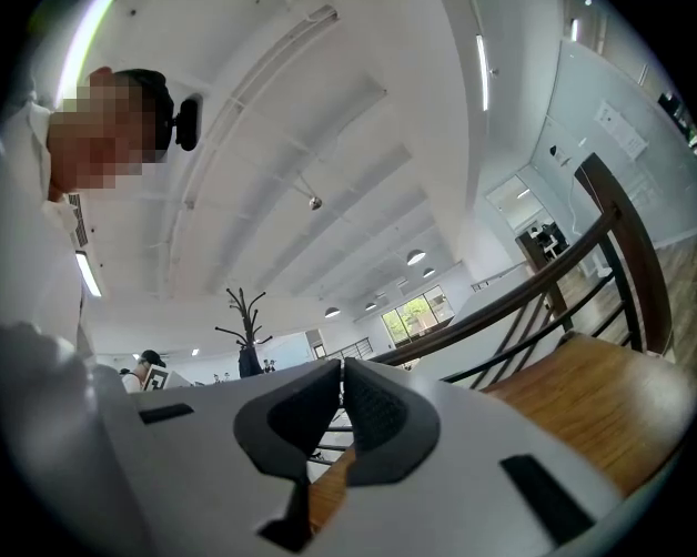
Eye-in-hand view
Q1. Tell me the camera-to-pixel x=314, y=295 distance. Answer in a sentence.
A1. The z-distance from the camera to pixel x=314, y=295 is 6.35 m.

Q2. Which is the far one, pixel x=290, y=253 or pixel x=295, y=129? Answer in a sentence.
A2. Of the two, pixel x=290, y=253 and pixel x=295, y=129, the farther is pixel x=290, y=253.

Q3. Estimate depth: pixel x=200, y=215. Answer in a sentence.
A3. From the viewpoint of this photo, pixel x=200, y=215 is 2.13 m away.

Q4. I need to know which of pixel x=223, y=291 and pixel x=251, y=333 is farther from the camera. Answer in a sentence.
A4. Of pixel x=223, y=291 and pixel x=251, y=333, the more remote from the camera is pixel x=223, y=291.

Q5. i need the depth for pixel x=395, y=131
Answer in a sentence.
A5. The z-distance from the camera to pixel x=395, y=131 is 2.28 m.

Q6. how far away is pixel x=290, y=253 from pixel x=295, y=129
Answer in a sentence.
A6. The real-world distance between pixel x=295, y=129 and pixel x=290, y=253 is approximately 2.88 m.

